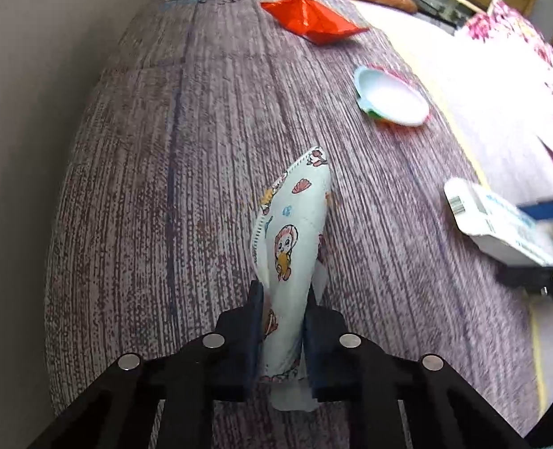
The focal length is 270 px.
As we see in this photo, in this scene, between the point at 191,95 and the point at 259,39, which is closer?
the point at 191,95

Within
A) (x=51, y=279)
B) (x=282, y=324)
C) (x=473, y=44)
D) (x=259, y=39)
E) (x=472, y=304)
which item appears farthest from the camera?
(x=473, y=44)

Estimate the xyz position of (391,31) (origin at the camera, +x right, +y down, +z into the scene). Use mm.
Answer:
(164, -276, 296)

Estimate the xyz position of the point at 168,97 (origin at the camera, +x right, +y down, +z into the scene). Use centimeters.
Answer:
(-8.2, -9.6, 18.1)

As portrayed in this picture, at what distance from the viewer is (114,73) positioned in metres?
0.19

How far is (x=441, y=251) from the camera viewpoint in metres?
0.15

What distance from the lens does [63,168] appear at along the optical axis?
145 millimetres

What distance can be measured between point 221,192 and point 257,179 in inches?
0.87

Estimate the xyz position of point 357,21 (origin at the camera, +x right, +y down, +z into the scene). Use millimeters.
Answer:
(112, -282, 292)

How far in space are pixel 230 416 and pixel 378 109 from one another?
20.7cm

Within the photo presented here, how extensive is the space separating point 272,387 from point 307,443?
3.8cm

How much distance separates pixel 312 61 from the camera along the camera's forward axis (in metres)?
0.22

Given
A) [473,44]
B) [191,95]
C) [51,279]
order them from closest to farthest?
1. [51,279]
2. [191,95]
3. [473,44]

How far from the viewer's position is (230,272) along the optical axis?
133 mm

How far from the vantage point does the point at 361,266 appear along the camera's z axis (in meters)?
0.14

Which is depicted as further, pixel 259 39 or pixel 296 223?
pixel 259 39

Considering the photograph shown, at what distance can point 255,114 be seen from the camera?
182mm

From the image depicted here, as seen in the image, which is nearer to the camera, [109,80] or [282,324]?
[282,324]

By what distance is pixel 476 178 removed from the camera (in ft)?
0.62

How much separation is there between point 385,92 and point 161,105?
0.18 metres

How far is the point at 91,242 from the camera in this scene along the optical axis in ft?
0.42

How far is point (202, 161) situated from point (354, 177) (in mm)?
95

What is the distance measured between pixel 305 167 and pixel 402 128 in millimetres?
131
